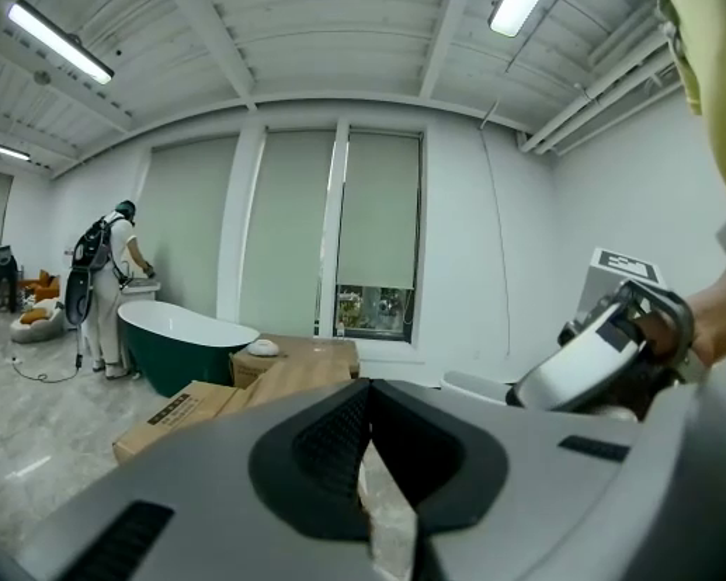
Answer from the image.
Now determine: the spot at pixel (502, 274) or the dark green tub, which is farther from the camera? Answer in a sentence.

Of the two, the spot at pixel (502, 274) and the dark green tub, the farther is the spot at pixel (502, 274).

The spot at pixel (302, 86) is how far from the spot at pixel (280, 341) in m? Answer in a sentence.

Going straight from the spot at pixel (280, 341) to the spot at pixel (302, 86) covers 2.21 meters.

